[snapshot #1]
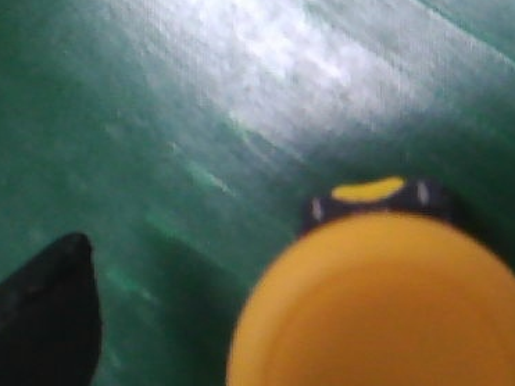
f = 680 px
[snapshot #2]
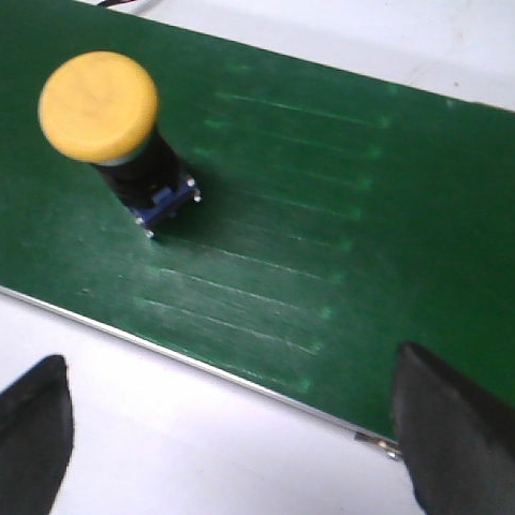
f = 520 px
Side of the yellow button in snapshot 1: right.
